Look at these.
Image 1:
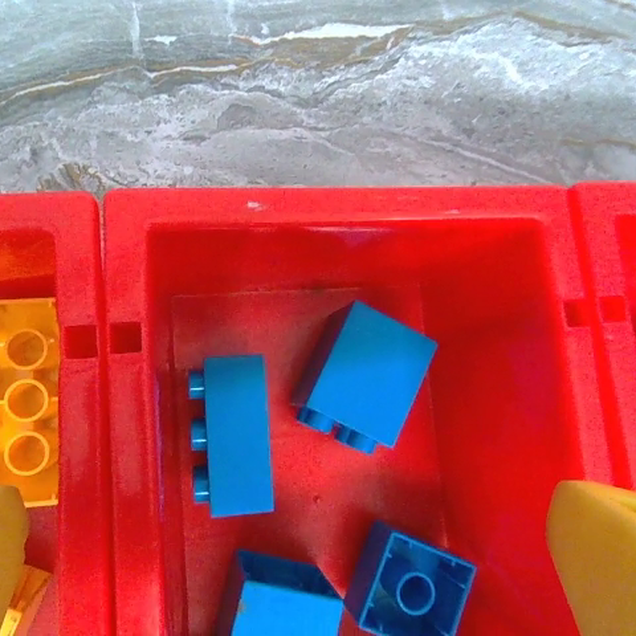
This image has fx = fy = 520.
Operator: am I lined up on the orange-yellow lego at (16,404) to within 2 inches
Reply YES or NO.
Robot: NO
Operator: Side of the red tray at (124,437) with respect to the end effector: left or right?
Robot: left
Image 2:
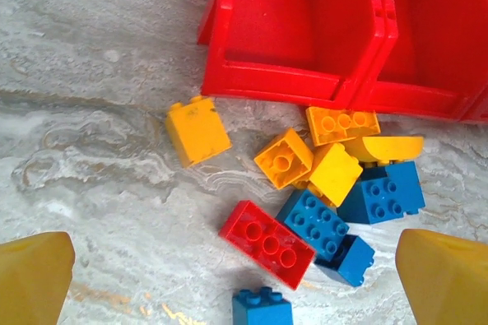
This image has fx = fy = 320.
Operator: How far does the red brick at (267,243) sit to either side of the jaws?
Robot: 1.0 inches right
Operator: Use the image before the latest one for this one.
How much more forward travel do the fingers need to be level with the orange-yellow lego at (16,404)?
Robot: 2.5 inches
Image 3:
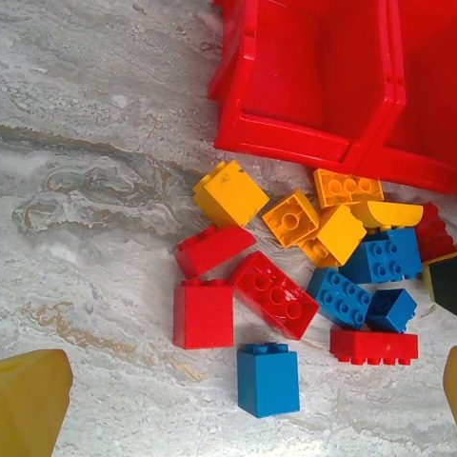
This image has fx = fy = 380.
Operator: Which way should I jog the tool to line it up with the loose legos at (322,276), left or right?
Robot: right
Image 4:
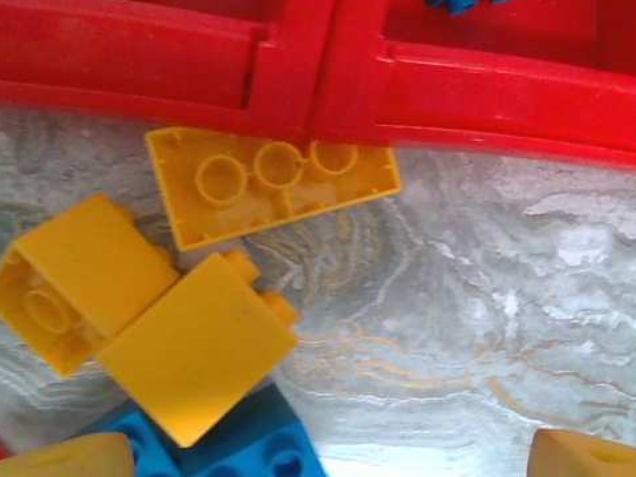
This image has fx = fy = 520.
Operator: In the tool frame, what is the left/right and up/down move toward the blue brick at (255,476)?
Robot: 0.7 inches left / 1.4 inches down
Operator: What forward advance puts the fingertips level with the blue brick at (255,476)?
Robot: 1.1 inches
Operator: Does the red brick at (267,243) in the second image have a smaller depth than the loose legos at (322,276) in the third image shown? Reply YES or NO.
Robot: YES
